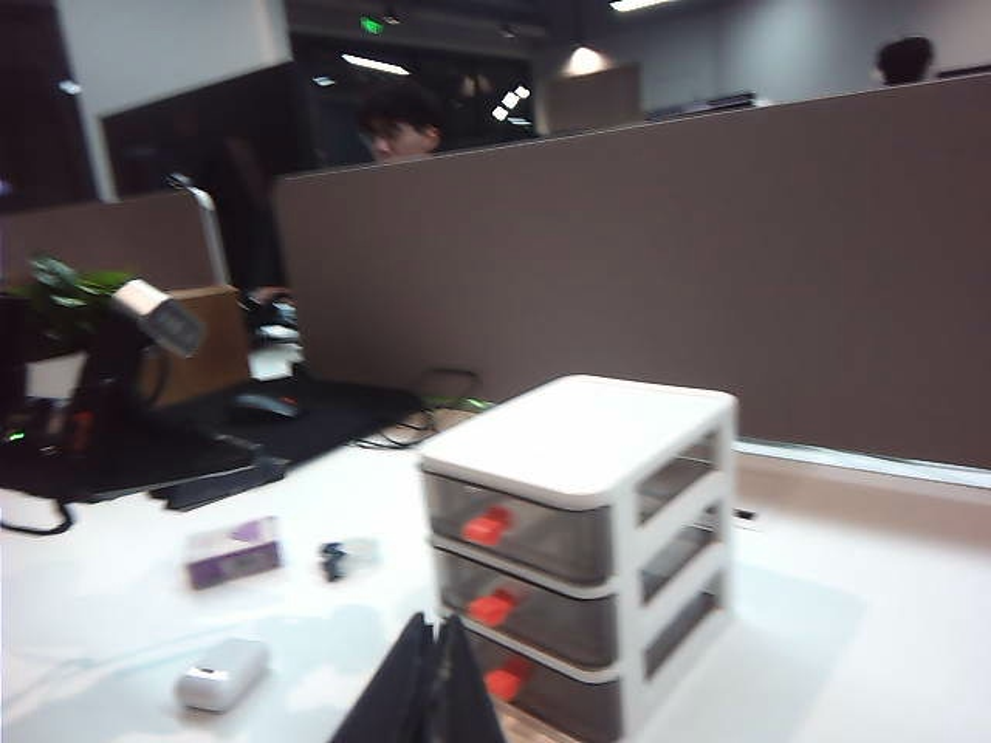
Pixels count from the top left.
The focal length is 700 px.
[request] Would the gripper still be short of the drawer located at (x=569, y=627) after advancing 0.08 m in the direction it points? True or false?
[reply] True.
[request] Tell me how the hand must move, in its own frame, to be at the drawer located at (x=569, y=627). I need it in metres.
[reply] 0.039 m to the right; 0.226 m down; 0.182 m forward.
